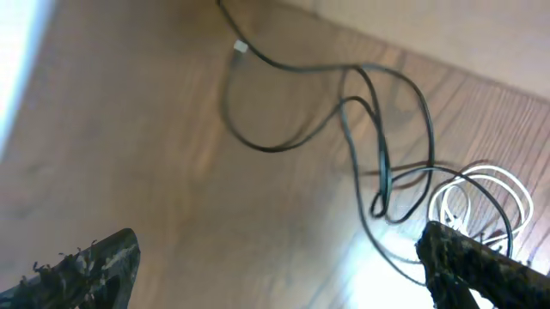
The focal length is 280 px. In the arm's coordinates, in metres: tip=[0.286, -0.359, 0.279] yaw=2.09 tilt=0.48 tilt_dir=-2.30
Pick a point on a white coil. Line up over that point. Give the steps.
White coil: pixel (481, 193)
Where the gripper would land: (307, 183)
Gap right in the image ≈ 0.217 m
Gap up in the image ≈ -0.008 m
Image right, in the arm's axes = (cos(yaw), sin(yaw)) = (cos(2.09), sin(2.09)) = (-0.496, 0.868)
Image up, in the arm's axes = (-sin(yaw), cos(yaw)) = (-0.868, -0.496)
Move = gap right × image right + gap up × image up = 0.217 × (-0.496, 0.868) + (-0.008) × (-0.868, -0.496) = (-0.101, 0.192) m
New position = tip + move = (0.286, -0.359) + (-0.101, 0.192) = (0.185, -0.167) m
Distance to move = √((-0.101)² + 0.192²) = 0.217 m
Lined up to begin with (within 0.02 m)? 0.217 ≥ 0.02, so no
